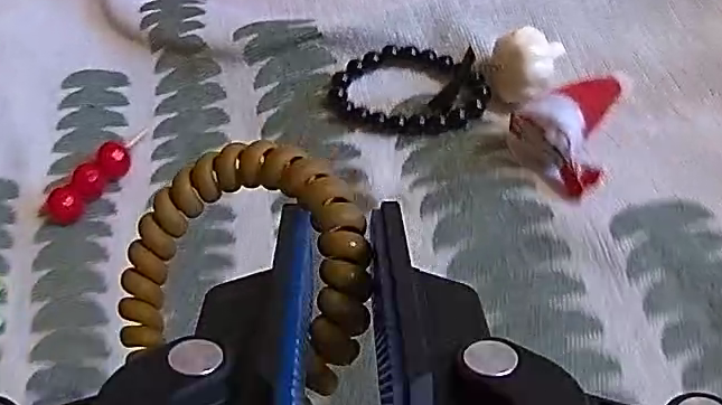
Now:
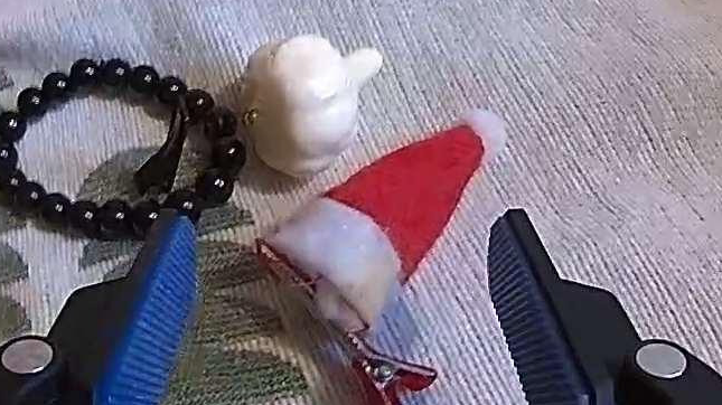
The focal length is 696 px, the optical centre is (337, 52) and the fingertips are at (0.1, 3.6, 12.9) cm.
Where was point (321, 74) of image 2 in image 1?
[539, 44]
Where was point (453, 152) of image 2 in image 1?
[605, 88]
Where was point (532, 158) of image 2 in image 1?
[646, 99]
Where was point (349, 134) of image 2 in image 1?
[550, 79]
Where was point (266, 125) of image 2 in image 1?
[506, 74]
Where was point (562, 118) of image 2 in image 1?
[662, 80]
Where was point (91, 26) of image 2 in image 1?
[395, 26]
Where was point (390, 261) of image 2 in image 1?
[581, 122]
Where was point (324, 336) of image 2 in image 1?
[542, 166]
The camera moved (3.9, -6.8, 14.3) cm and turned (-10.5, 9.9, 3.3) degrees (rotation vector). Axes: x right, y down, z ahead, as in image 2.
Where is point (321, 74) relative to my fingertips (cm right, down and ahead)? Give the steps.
Same point in image 1: (539, 44)
Lens distortion: small
Without the rotation = (539, 44) rotated by (10.5, -9.9, -3.3) degrees = (412, -91)
Shift in y = -91 − 74 = -165 px
Pixels from centre = -91 − 52 = -143 px
Depth = (focal length × move down − pixels from centre × move ahead) / shift = (696 × (-6.8) − (-143) × 14.3) / (-165) = (-4732.8 − (-2044.9)) / (-165) = -2687.9 / (-165) = 16.3 cm
Right of the camera = (x − centre x) × depth / focal length = (321 − 337) × 16.3 / 696 = -0.4 cm
Down from the camera = (y − centre y) × depth / focal length = (74 − 52) × 16.3 / 696 = 0.5 cm
Offset = (right, down, depth) − fingertips = (-0.4, 0.5, 16.3) − (0.1, 3.6, 12.9) = (-0.5, -3.1, 3.4) cm
Between the fingers? no
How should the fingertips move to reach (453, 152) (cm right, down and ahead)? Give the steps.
Same point in image 1: (605, 88)
Lens distortion: large, but it mostly cancels out here
Without the rotation = (605, 88) rotated by (10.5, -9.9, -3.3) degrees = (474, -51)
Shift in y = -51 − 152 = -203 px
Pixels from centre = -51 − 52 = -103 px
Depth = (focal length × move down − pixels from centre × move ahead) / shift = (696 × (-6.8) − (-103) × 14.3) / (-203) = (-4732.8 − (-1472.9)) / (-203) = -3259.9 / (-203) = 16.1 cm
Right of the camera = (x − centre x) × depth / focal length = (453 − 337) × 16.1 / 696 = 2.7 cm
Down from the camera = (y − centre y) × depth / focal length = (152 − 52) × 16.1 / 696 = 2.3 cm
Offset = (right, down, depth) − fingertips = (2.7, 2.3, 16.1) − (0.1, 3.6, 12.9) = (2.6, -1.3, 3.2) cm
Between the fingers? no
